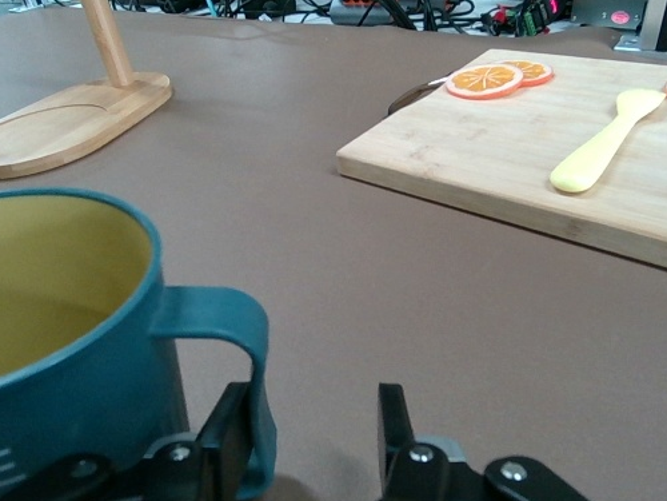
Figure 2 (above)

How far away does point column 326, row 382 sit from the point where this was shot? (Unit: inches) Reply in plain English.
The camera is separated from point column 326, row 382 by 8.2 inches.

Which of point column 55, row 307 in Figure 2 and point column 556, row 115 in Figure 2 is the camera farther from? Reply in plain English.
Seen from the camera, of point column 55, row 307 in Figure 2 and point column 556, row 115 in Figure 2 the further one is point column 556, row 115 in Figure 2.

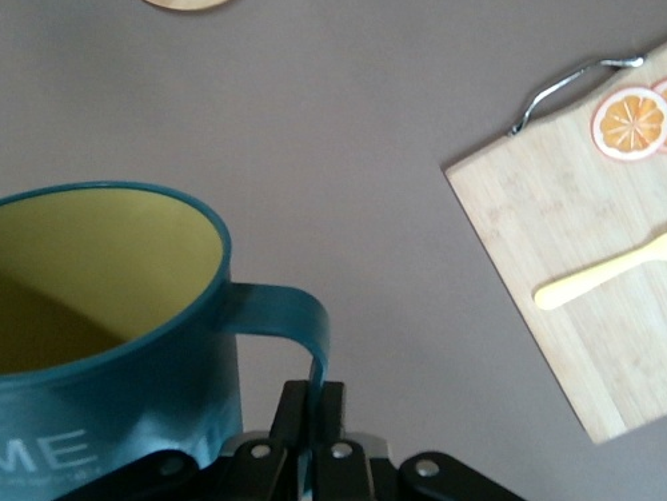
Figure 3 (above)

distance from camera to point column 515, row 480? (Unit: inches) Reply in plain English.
The distance between the lens and point column 515, row 480 is 22.0 inches.

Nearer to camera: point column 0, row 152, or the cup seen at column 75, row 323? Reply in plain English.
From the camera's viewpoint, the closer of point column 0, row 152 and the cup seen at column 75, row 323 is the cup seen at column 75, row 323.

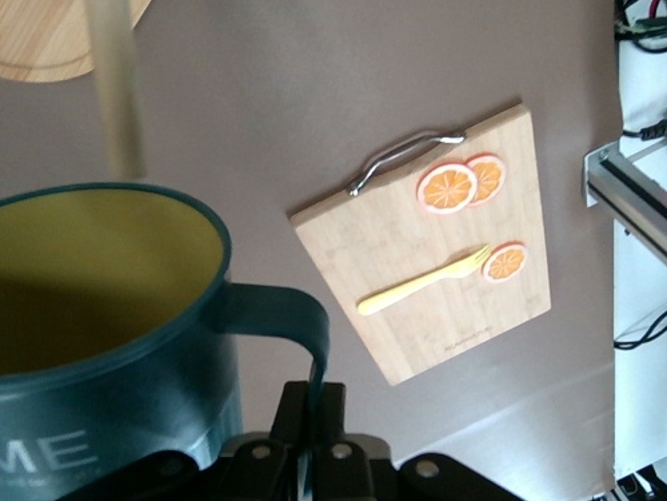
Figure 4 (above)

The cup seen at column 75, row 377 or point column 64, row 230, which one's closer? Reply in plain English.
For point column 64, row 230 versus the cup seen at column 75, row 377, closer to the camera is the cup seen at column 75, row 377.

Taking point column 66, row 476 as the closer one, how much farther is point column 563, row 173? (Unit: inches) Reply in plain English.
The front-to-back separation from point column 66, row 476 back to point column 563, row 173 is 16.3 inches.

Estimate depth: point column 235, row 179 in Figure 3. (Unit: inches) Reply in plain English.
Seen from the camera, point column 235, row 179 in Figure 3 lies at a depth of 17.5 inches.

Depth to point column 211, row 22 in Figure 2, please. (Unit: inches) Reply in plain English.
The depth at point column 211, row 22 in Figure 2 is 30.6 inches.

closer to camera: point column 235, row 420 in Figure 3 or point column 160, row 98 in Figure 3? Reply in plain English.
Out of point column 235, row 420 in Figure 3 and point column 160, row 98 in Figure 3, closest to the camera is point column 235, row 420 in Figure 3.

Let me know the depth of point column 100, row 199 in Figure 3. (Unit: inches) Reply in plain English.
Point column 100, row 199 in Figure 3 lies at roughly 6.5 inches from the camera.

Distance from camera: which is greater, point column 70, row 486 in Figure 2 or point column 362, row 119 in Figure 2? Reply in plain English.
Given point column 70, row 486 in Figure 2 and point column 362, row 119 in Figure 2, the farther one from the lens is point column 362, row 119 in Figure 2.

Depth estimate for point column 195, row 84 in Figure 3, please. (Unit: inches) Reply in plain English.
The z-distance from the camera to point column 195, row 84 in Figure 3 is 16.3 inches.

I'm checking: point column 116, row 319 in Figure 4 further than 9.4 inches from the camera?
Nope.

